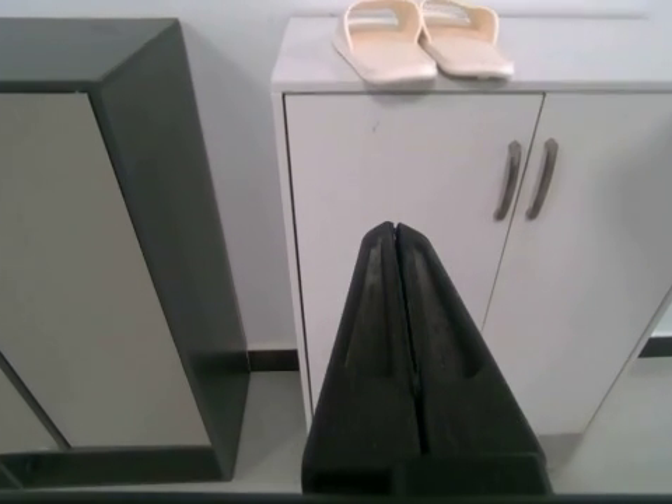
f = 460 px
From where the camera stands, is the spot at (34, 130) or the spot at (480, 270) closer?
the spot at (34, 130)

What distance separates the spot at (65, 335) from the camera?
0.590 m

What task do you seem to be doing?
I seem to be approaching a white cabinet, perhaps to open it or to handle the slippers on top, but the exact task isn't clear.

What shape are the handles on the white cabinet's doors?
Long, slim and slightly curved bars

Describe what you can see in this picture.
A closed black gripper points toward a white two-door cabinet with a pair of pale slippers on top, and a dark-framed cabinet with light panels stands to the left.

